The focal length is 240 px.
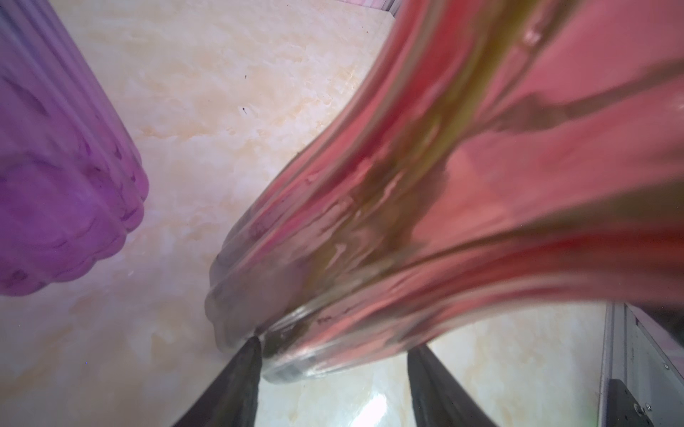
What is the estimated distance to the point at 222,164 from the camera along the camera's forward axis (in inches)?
8.23

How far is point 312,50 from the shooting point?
34.5 centimetres

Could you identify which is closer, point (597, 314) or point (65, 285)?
point (65, 285)

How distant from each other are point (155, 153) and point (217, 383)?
0.597 feet

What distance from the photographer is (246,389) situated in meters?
0.075

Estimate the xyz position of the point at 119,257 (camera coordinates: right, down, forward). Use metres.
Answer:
(-0.135, 0.027, 0.151)

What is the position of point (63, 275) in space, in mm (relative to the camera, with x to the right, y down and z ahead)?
(-153, 33, 135)

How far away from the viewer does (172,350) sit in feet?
0.471

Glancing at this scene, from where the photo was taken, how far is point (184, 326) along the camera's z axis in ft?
0.496

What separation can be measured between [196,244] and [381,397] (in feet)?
0.586

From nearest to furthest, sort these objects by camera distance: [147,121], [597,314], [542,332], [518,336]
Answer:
[147,121] < [518,336] < [542,332] < [597,314]

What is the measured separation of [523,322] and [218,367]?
35.1 centimetres

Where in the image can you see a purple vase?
(62, 177)

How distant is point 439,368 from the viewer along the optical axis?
7.5 centimetres

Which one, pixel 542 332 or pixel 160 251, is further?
pixel 542 332

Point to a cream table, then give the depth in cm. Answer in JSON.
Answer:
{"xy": [222, 92], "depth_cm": 24.1}

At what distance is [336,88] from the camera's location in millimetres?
332

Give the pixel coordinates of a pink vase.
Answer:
(462,221)

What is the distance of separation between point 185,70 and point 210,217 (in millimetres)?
149

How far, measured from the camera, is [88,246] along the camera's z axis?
13.3cm
